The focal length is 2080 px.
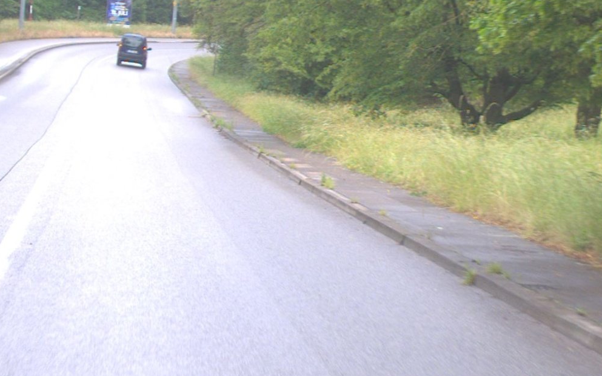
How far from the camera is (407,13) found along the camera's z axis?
53.3 meters

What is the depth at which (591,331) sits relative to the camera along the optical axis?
1282cm

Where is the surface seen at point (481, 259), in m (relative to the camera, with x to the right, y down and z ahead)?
(1.52, 0.60, 17.56)

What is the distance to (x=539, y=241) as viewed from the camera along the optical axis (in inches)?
806

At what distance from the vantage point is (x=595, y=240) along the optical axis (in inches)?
757

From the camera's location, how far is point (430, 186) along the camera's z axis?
29306 mm

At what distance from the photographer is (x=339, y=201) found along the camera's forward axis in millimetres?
27384

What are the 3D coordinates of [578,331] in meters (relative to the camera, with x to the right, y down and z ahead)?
(1.75, 0.90, 13.15)

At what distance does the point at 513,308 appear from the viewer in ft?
48.5

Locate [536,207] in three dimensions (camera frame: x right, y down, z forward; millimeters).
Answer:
(2552, 212, 22545)

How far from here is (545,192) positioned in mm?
22576

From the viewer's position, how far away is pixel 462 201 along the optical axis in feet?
85.9
